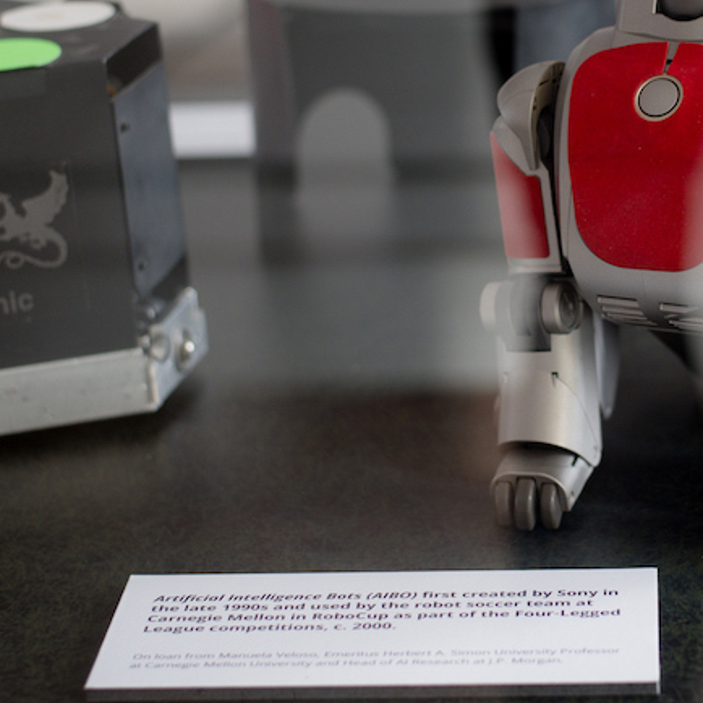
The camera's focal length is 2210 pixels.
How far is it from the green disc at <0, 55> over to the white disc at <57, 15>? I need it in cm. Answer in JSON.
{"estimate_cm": 5}
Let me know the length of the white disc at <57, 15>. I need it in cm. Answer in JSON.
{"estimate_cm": 4}
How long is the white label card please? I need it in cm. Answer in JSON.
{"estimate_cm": 18}
